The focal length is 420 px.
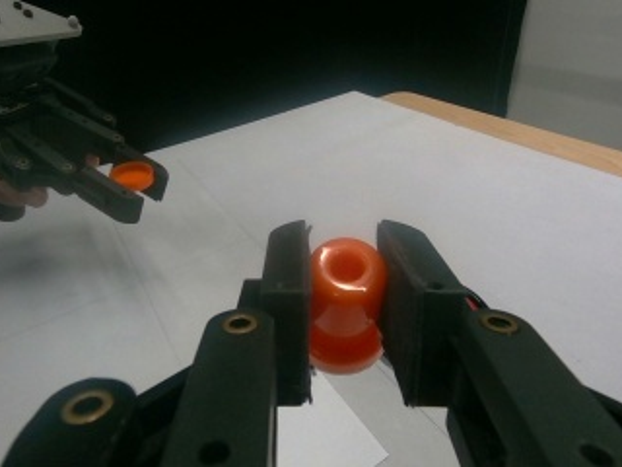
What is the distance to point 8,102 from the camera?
24.9cm

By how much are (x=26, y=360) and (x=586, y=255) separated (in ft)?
1.23

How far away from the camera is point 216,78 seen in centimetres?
88.6

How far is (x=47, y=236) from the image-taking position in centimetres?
37.9

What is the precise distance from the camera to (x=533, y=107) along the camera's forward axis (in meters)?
1.67

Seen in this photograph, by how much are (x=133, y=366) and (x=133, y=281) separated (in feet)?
0.28

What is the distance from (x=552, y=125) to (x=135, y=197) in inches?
70.20

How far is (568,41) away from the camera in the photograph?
148.1 cm

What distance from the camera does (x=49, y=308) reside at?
30.0 cm

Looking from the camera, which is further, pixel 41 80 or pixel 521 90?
pixel 521 90

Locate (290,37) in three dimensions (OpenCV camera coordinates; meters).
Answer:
(-0.047, -0.446, 0.961)

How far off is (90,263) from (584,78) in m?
1.72

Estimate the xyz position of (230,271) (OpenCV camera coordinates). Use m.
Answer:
(-0.061, 0.029, 0.317)

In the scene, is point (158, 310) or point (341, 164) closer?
point (158, 310)

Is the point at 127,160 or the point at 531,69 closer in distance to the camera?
the point at 127,160

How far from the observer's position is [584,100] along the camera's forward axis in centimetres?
152.5

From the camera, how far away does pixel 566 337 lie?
238mm
